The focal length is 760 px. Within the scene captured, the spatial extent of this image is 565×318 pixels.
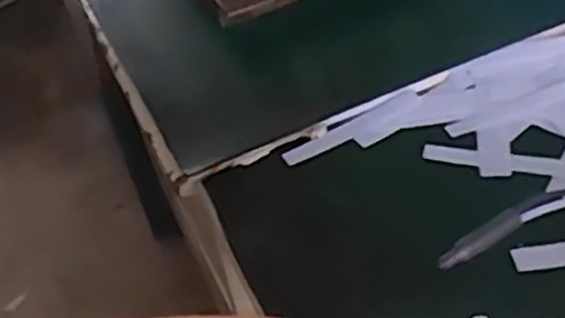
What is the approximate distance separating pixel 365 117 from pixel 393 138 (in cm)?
2.7

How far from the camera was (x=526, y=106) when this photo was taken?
53.6 centimetres

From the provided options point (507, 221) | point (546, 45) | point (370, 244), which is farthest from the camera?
point (546, 45)

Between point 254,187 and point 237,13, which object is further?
point 237,13

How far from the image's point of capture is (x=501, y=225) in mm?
293

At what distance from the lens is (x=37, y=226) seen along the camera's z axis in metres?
1.619

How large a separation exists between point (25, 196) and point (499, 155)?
1.277 metres

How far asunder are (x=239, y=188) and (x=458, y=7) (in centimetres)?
23.2

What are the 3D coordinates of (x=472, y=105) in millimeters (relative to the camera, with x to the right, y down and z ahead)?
(140, -39, 545)

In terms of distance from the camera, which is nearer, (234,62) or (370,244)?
(370,244)

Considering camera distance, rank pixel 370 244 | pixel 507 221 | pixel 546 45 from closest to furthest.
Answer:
1. pixel 507 221
2. pixel 370 244
3. pixel 546 45

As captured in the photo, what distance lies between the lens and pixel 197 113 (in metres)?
0.557

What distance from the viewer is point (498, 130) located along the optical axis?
0.525 metres

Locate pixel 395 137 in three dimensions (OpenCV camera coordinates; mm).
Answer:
(80, -16, 532)

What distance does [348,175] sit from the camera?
1.721 ft

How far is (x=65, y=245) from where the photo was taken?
64.63 inches

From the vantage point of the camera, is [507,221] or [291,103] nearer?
[507,221]

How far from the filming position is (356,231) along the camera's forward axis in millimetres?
512

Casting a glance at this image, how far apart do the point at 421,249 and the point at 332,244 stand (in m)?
0.060

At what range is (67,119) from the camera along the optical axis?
5.235 ft

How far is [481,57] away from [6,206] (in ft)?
4.197

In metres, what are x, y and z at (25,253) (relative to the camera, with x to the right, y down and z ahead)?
(-0.532, 0.196, 1.643)

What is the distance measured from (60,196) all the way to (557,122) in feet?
4.089
